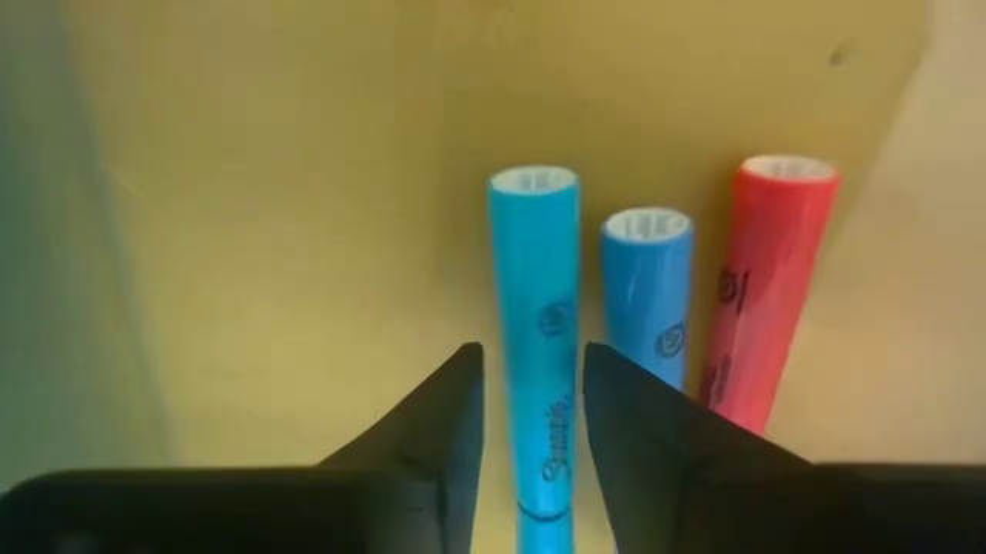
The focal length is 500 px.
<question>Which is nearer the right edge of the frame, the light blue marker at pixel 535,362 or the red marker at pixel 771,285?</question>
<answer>the red marker</answer>
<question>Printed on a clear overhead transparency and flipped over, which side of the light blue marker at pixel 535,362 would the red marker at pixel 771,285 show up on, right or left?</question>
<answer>left</answer>
